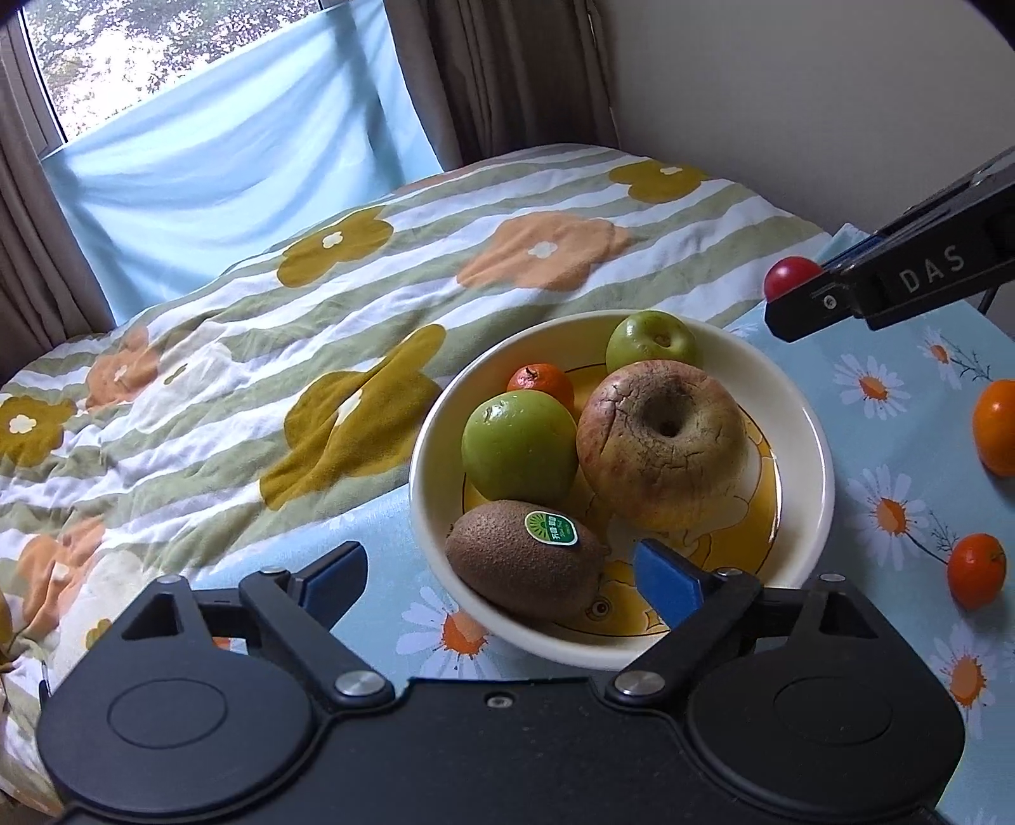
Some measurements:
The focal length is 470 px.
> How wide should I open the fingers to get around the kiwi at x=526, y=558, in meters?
0.043 meters
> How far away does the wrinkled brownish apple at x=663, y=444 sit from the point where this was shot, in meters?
0.167 meters
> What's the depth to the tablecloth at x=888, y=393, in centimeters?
22.7 centimeters
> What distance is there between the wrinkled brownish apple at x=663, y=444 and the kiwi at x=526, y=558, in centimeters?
6.5 centimeters
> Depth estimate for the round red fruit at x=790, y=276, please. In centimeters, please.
15.6 centimeters
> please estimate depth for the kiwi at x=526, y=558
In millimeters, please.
169 millimeters
